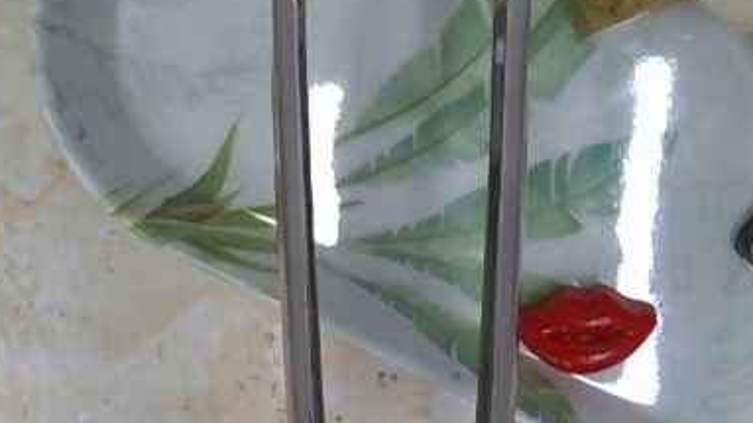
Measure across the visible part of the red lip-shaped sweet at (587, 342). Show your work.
Physical size ≈ 2.0 cm
Endpoints: (587, 286), (587, 374)
Apparent size = 374 - 286 = 88 px
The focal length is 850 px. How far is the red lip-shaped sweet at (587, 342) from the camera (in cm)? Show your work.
Distance = focal length × physical size / apparent size = 850 × 2.0 / 88 = 19.3 cm
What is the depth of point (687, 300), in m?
0.199
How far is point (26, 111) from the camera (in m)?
0.192
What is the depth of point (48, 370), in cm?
20.9
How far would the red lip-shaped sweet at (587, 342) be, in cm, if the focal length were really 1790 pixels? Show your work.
Distance = focal length × physical size / apparent size = 1790 × 2.0 / 88 = 40.7 cm
